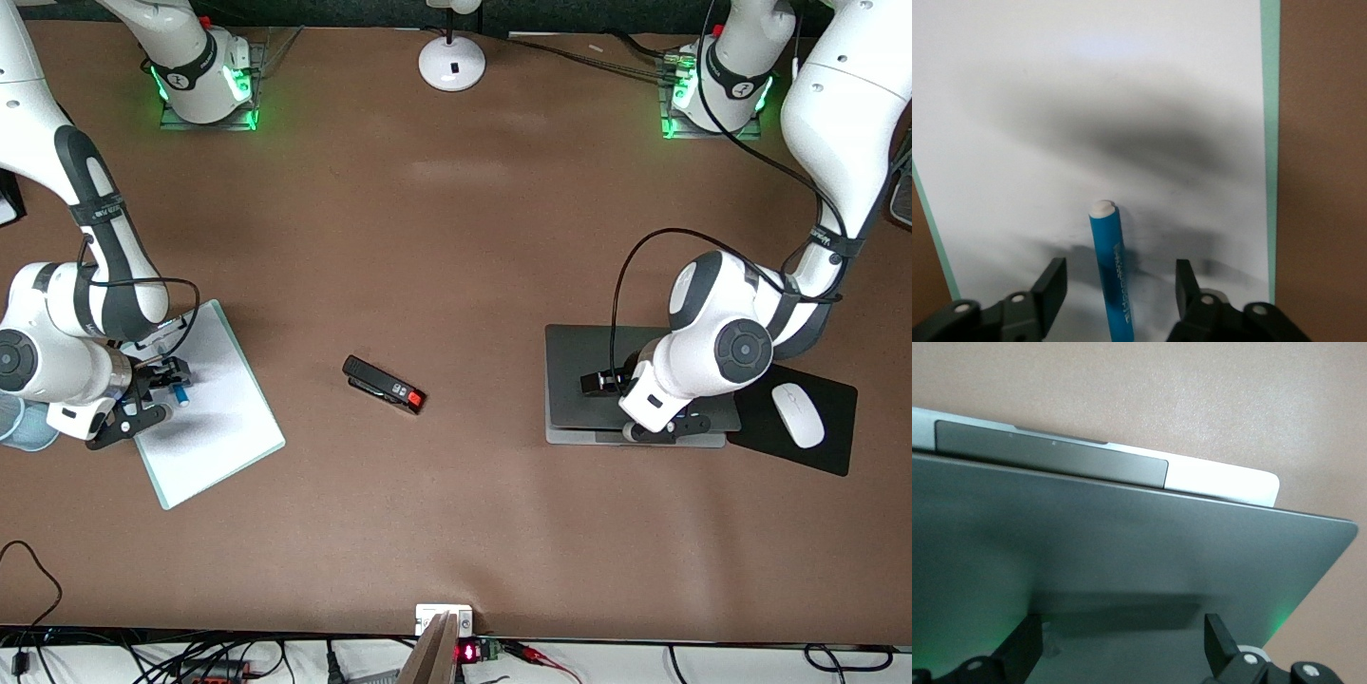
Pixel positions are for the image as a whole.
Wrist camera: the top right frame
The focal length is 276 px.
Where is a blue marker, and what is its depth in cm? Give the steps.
Location: (1111, 263)
Edges: (1100, 274), (1125, 270)
Span in the image = √((1125 - 1100)² + (274 - 270)²) = 25 px
Physical span ≈ 1.5 cm
Distance = focal length × physical span / span in the image = 276 × 1.5 / 25 = 16.6 cm
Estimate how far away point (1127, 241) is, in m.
0.172
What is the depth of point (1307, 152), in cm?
15.0
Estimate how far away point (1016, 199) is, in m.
0.171
